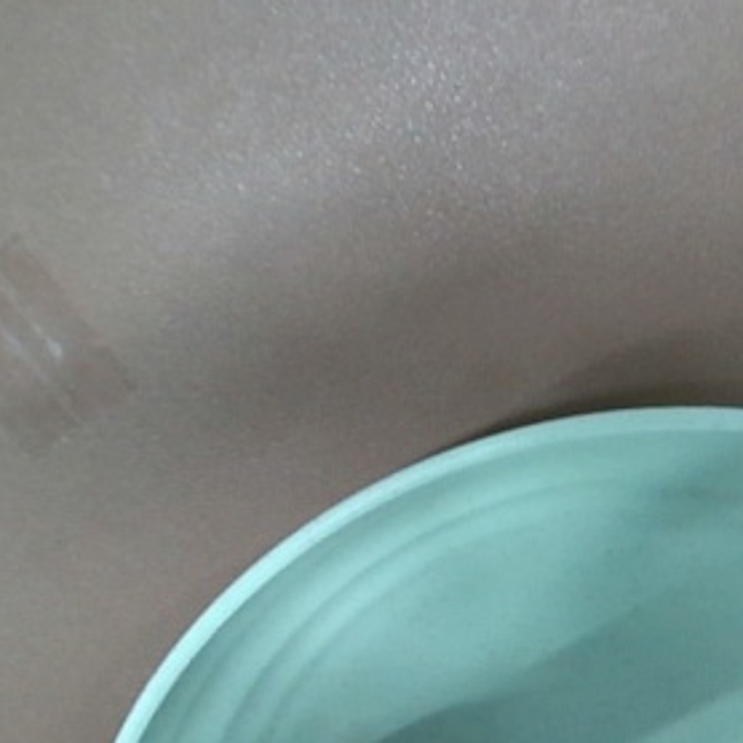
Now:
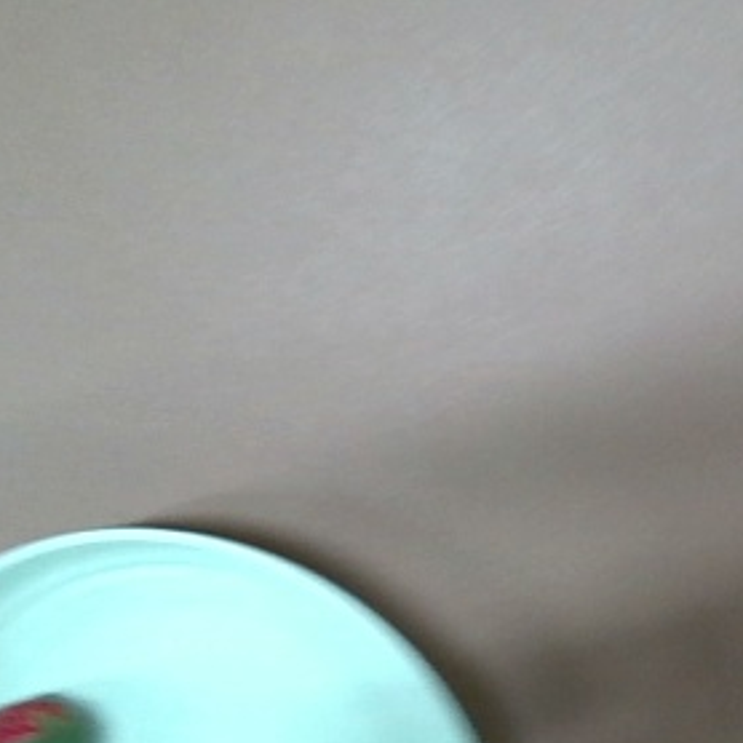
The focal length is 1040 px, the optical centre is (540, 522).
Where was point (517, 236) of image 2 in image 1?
out of view
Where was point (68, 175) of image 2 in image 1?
out of view
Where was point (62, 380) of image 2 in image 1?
[317, 202]
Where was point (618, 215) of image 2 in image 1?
out of view
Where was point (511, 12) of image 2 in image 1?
out of view
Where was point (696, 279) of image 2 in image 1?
out of view
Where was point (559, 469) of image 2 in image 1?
out of view
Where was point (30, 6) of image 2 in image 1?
out of view
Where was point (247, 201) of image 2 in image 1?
out of view
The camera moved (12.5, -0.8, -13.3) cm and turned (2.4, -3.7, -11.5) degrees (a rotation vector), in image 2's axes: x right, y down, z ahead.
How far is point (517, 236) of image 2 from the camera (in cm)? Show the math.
Match in image 1: out of view, so can't triangulate
Depth ≈ 28.4 cm
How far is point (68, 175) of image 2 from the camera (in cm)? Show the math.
Match in image 1: out of view, so can't triangulate
Depth ≈ 28.8 cm
